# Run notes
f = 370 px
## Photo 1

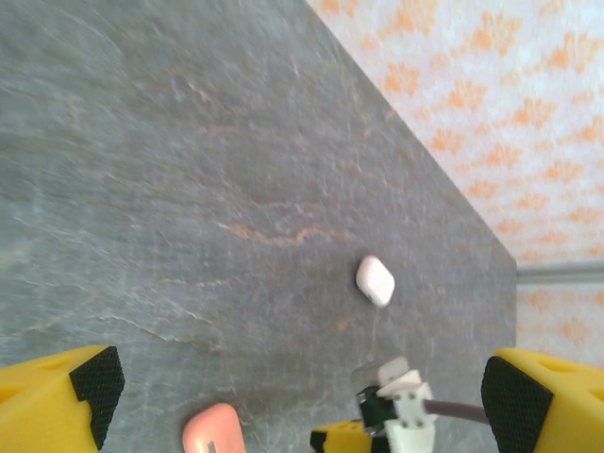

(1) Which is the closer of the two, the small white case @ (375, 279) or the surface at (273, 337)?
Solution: The surface at (273, 337) is nearer.
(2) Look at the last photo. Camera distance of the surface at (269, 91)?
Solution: It's roughly 38.8 cm from the lens.
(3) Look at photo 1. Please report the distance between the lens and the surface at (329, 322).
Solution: Close to 40.1 cm.
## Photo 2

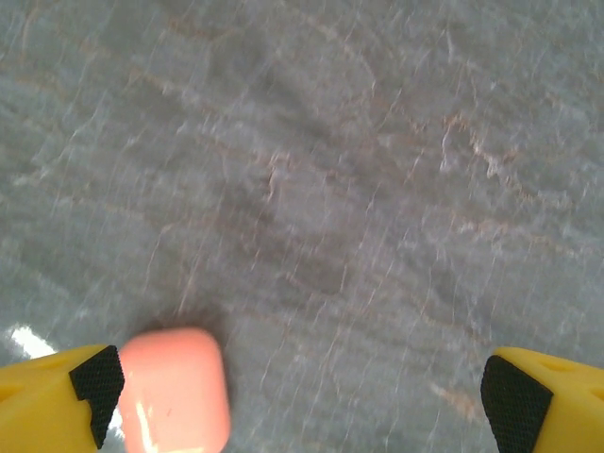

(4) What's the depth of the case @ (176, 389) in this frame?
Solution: Looks like 15.5 cm.
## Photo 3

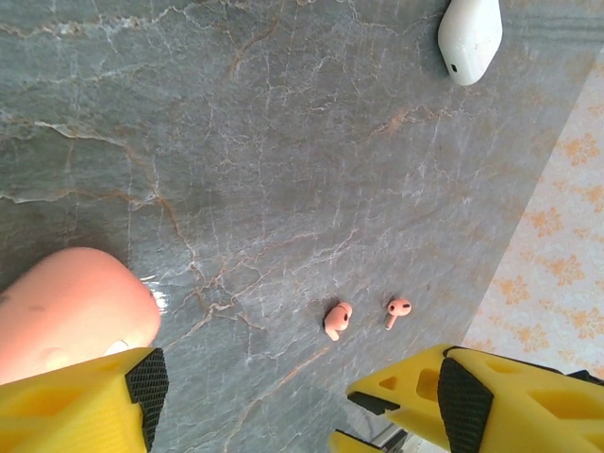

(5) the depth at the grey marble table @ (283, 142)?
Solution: Estimated at 16.4 cm.
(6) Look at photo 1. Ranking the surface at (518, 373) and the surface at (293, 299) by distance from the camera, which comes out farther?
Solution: The more distant is the surface at (293, 299).
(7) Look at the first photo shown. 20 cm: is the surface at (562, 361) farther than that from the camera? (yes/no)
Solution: No.
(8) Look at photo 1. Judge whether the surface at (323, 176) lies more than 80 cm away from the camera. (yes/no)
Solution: No.
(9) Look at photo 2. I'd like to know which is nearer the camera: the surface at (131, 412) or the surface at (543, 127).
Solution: The surface at (131, 412) is the nearer one.
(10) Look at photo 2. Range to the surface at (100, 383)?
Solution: The surface at (100, 383) sits about 8.5 cm away.
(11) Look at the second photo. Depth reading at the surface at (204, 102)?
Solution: Its depth is about 16.4 cm.
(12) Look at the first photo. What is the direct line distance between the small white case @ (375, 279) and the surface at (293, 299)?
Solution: The distance is about 11.5 cm.
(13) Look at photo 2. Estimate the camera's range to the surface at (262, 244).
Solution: The camera is 17.3 cm from the surface at (262, 244).
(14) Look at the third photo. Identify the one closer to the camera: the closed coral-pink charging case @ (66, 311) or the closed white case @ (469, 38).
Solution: The closed coral-pink charging case.
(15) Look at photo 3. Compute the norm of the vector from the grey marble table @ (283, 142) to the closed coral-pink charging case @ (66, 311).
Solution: Roughly 10.5 cm in a straight line.
